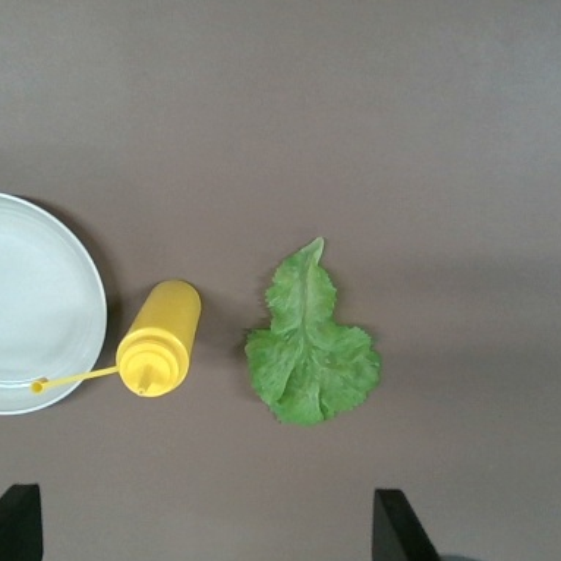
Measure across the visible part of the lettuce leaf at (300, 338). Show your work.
Actual size ~ 14.0 cm
Edges: (271, 279), (337, 413)
Size in the image = sqrt((337 - 271)**2 + (413 - 279)**2) = 149 px
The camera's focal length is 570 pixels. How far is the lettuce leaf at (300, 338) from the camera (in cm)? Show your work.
Distance = focal length * actual size / size in the image = 570 * 14.0 / 149 = 53.6 cm
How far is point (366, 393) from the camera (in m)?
0.518
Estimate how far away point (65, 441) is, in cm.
54.2
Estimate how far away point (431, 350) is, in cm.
51.9
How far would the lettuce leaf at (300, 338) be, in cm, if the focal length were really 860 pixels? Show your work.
Distance = focal length * actual size / size in the image = 860 * 14.0 / 149 = 80.8 cm
